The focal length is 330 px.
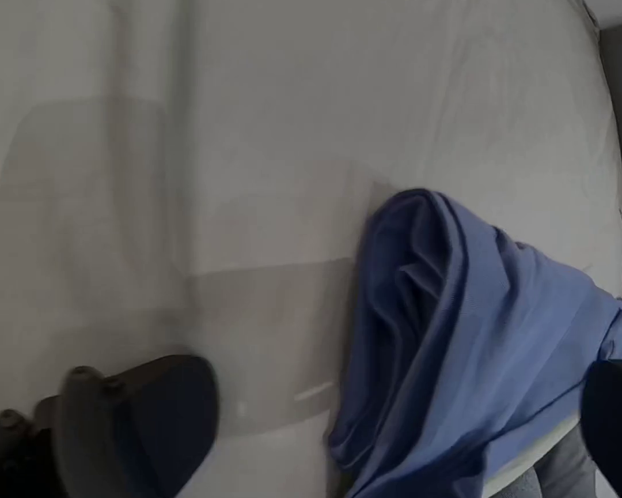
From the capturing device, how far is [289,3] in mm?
105

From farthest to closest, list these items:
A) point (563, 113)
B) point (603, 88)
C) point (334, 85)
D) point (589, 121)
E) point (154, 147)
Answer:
point (603, 88) > point (589, 121) > point (563, 113) > point (334, 85) > point (154, 147)

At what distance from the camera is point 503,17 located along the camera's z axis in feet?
0.727

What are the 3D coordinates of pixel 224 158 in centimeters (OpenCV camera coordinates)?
(-2.8, -2.7, 9.8)

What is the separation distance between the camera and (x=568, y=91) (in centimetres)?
34.4

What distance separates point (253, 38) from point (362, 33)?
0.056 metres

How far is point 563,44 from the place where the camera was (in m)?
0.371

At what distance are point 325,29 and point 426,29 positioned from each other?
80 mm

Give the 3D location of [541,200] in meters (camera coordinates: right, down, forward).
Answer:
(0.203, -0.039, 0.238)

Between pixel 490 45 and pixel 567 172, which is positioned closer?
pixel 490 45

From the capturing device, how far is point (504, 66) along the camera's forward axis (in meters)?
0.212

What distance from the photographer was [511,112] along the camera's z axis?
21.3cm

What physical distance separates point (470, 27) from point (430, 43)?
2.71 inches

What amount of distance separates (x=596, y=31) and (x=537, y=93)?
137.3 cm

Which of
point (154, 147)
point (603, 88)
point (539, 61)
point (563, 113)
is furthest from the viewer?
point (603, 88)

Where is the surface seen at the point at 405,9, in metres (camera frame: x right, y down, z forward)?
(0.044, -0.131, 0.142)

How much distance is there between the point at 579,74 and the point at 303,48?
66.4cm

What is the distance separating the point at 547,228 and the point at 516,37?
204mm

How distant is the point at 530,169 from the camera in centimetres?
22.7

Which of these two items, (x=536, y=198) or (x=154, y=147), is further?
(x=536, y=198)

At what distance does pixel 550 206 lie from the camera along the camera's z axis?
253 mm

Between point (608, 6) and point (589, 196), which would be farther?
point (608, 6)

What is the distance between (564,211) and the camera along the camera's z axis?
0.280 metres
